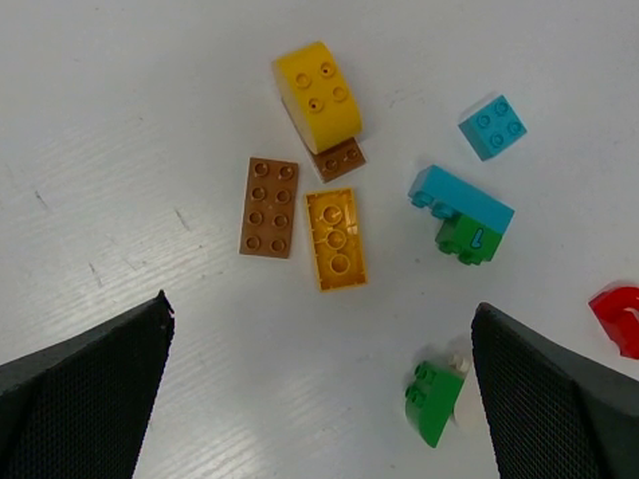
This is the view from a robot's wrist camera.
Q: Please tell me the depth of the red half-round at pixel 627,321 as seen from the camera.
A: It's about 14 inches away.
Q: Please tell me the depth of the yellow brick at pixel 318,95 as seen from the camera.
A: It's about 12 inches away.
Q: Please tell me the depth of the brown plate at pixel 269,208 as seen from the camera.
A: It's about 14 inches away.
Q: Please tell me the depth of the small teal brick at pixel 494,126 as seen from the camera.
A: It's about 14 inches away.
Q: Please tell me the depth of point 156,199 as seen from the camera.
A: It's about 14 inches away.
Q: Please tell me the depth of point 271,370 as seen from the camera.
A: It's about 14 inches away.
